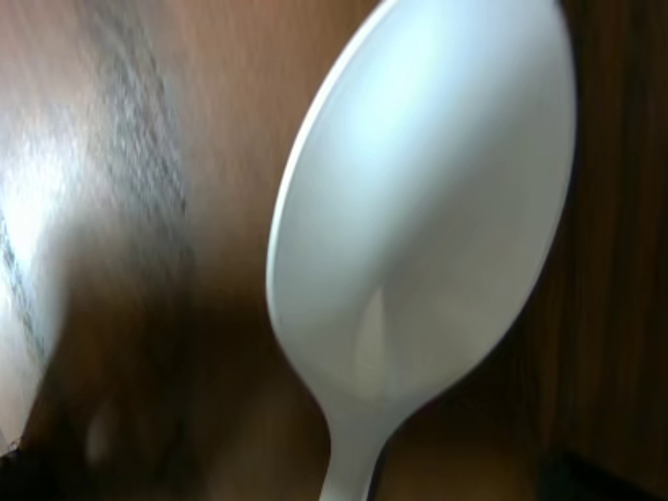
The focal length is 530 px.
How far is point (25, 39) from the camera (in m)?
0.070
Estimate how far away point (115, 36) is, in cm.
7.1
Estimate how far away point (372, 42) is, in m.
0.063
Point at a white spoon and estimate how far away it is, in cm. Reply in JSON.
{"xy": [423, 188], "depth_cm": 7.1}
